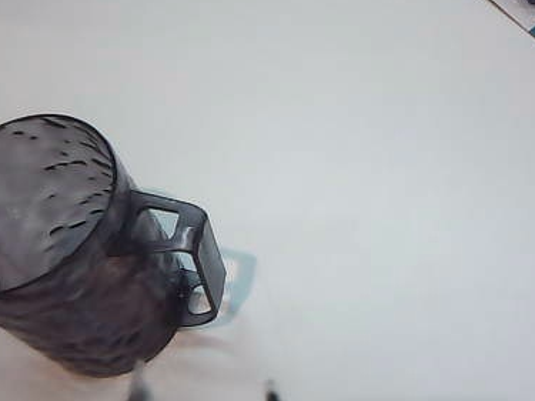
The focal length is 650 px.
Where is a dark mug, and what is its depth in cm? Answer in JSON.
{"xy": [36, 230], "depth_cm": 29.8}
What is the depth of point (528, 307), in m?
0.27
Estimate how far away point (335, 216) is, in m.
0.32
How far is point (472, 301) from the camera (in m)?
0.28
